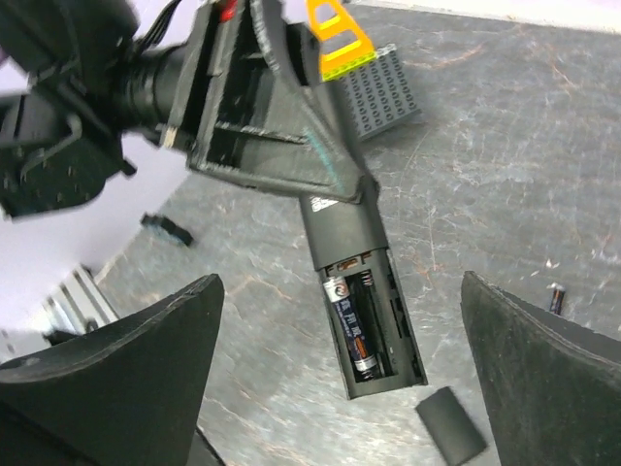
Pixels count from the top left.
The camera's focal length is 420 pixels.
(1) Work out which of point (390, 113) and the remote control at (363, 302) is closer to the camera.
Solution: The remote control at (363, 302)
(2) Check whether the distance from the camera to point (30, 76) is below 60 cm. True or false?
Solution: True
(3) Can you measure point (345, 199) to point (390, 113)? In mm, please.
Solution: Approximately 392 mm
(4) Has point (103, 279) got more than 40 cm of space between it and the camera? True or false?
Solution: True
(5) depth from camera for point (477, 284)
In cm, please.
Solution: Approximately 12.7 cm
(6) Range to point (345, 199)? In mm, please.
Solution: Approximately 190 mm
